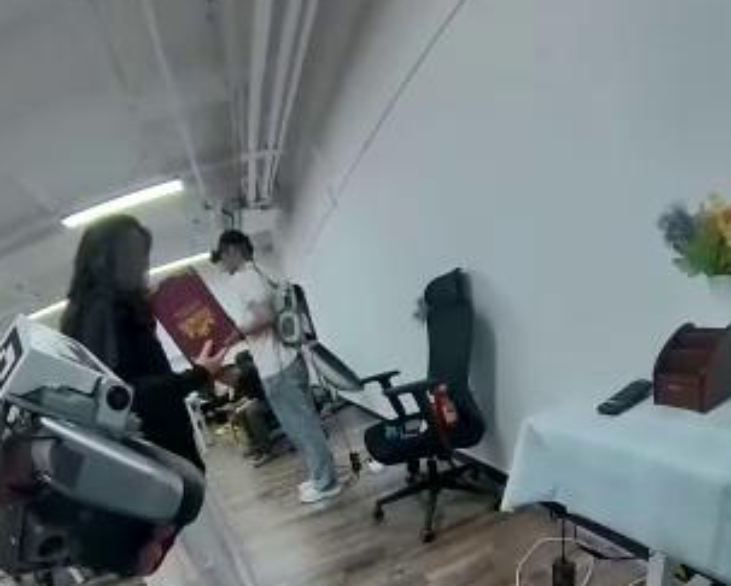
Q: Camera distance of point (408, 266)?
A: 7.7 feet
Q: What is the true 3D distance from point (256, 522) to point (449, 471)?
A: 4.1 feet
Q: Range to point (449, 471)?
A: 5.8 feet
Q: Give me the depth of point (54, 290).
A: 14.8 feet
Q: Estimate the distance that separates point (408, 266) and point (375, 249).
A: 1.7 feet
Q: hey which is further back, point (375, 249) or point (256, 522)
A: point (375, 249)
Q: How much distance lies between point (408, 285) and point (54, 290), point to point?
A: 17.3 feet
